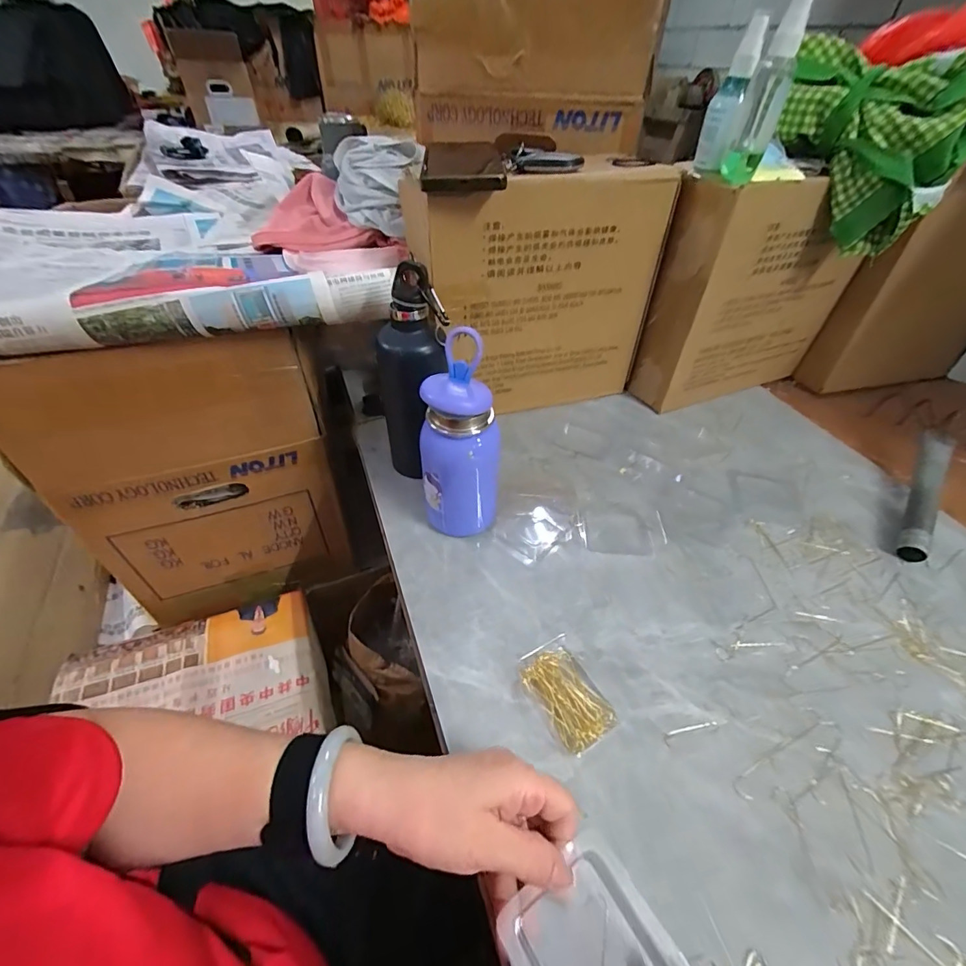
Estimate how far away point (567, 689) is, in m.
0.338
